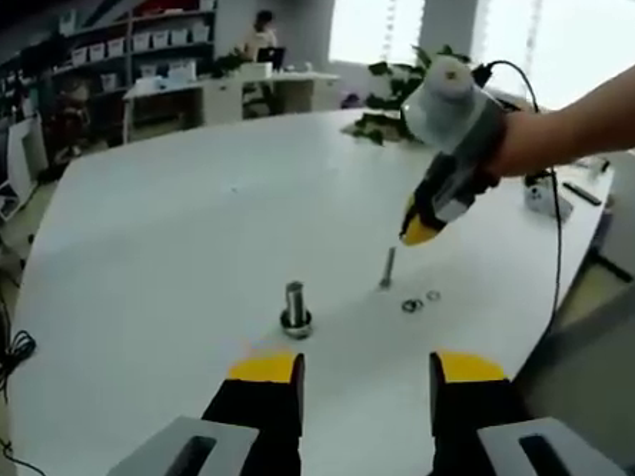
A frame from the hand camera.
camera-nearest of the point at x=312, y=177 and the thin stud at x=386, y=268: thin stud at x=386, y=268
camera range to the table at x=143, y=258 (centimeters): 42.5
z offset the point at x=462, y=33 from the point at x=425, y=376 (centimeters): 175.0
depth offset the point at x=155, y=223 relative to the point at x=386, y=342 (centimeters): 18.2
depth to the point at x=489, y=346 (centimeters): 30.5
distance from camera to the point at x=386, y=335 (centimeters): 33.1
